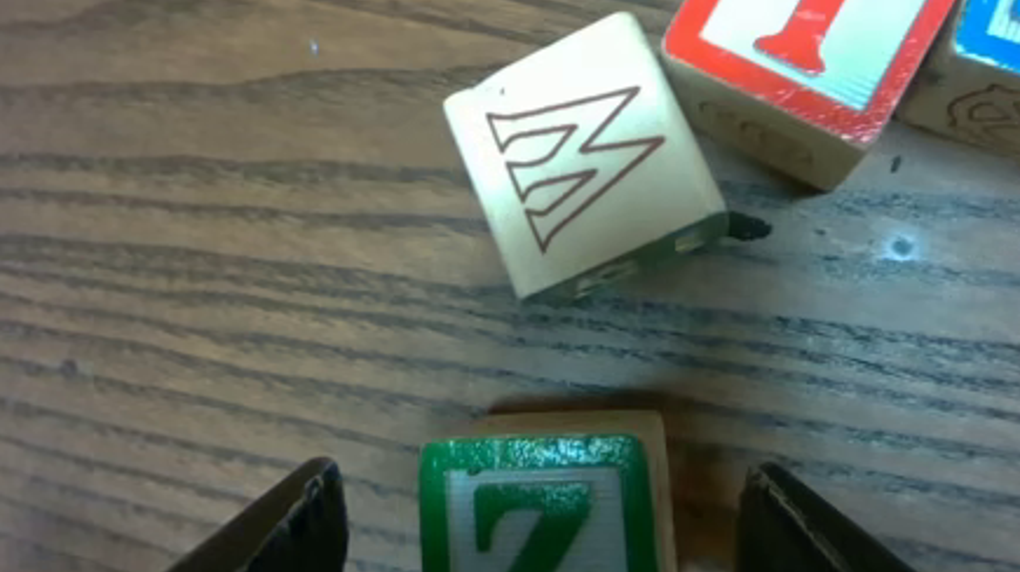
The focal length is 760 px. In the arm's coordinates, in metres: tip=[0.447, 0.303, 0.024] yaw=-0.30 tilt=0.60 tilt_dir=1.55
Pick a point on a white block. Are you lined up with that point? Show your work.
White block: at (599, 193)
Spot straight below the gripper: (535, 503)
Error right in the picture ≈ 0.008 m
Error up in the picture ≈ 0.039 m
Picture right, in the arm's axes = (cos(yaw), sin(yaw)) = (cos(-0.30), sin(-0.30)) = (0.955, -0.296)
Picture up, in the arm's axes = (-sin(yaw), cos(yaw)) = (0.296, 0.955)
Move = error right · picture right + error up · picture up = 0.008 · (0.955, -0.296) + 0.039 · (0.296, 0.955) = (0.019, 0.035) m
Target = tip + move = (0.447, 0.303) + (0.019, 0.035) = (0.466, 0.338) m
Length of the move = √(0.019² + 0.035²) = 0.040 m
Lined up (within 0.02 m)? 0.040 ≥ 0.02, so no
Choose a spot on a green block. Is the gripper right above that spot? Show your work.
Green block: at (547, 533)
Spot straight below the gripper: (535, 503)
Error right in the picture ≈ 0.001 m
Error up in the picture ≈ -0.004 m
Picture right, in the arm's axes = (cos(yaw), sin(yaw)) = (cos(-0.30), sin(-0.30)) = (0.955, -0.296)
Picture up, in the arm's axes = (-sin(yaw), cos(yaw)) = (0.296, 0.955)
Move = error right · picture right + error up · picture up = 0.001 · (0.955, -0.296) + (-0.004) · (0.296, 0.955) = (0.000, -0.004) m
Target = tip + move = (0.447, 0.303) + (0.000, -0.004) = (0.447, 0.299) m
Length of the move = √(0.000² + (-0.004)²) = 0.004 m
Lined up (within 0.02 m)? 0.004 < 0.02, so yes
